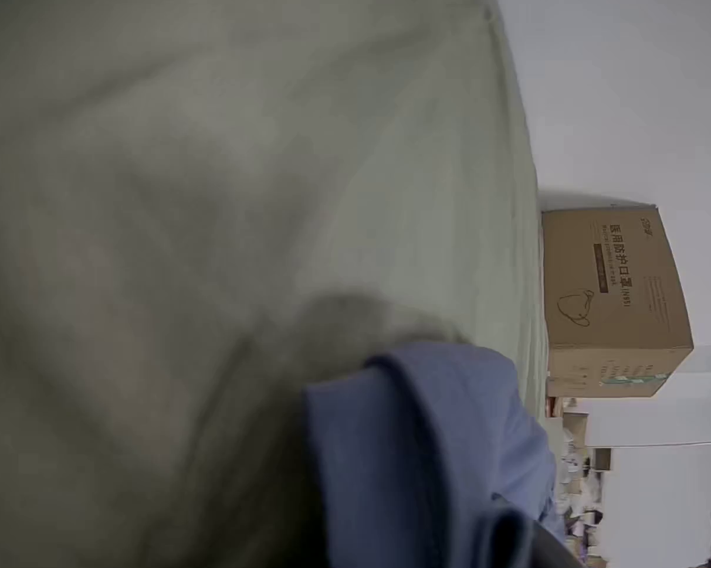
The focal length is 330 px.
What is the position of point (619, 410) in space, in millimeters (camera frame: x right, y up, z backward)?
(2588, -1194, -2396)

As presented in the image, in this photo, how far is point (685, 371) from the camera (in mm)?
1539

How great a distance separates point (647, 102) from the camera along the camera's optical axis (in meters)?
0.65

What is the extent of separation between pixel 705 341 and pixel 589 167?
5.677 ft

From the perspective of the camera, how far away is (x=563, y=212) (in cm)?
113.1

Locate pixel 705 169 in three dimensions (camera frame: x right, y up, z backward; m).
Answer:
(1.161, 0.494, -0.680)

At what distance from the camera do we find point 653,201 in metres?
0.90

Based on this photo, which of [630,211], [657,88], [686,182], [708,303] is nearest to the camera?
[657,88]

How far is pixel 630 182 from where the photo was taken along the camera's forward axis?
898 millimetres

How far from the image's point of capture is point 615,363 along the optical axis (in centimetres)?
81.2

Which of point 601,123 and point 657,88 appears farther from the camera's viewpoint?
point 601,123

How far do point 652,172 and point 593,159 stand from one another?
9.27 inches

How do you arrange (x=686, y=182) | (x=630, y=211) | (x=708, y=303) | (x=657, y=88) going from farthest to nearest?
(x=708, y=303) → (x=630, y=211) → (x=686, y=182) → (x=657, y=88)

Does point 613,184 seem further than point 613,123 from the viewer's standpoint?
Yes

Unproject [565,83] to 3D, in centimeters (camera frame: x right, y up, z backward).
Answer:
(55.5, 62.4, -73.8)

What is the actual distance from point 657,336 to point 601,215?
1.787ft

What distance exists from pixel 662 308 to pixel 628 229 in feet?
1.17

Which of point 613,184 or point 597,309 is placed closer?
point 597,309

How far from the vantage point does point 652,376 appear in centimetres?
80.6

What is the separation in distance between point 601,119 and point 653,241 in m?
0.48

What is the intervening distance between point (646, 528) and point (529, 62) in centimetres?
386.3

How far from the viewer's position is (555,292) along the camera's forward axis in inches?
37.96

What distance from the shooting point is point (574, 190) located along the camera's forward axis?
1.04m
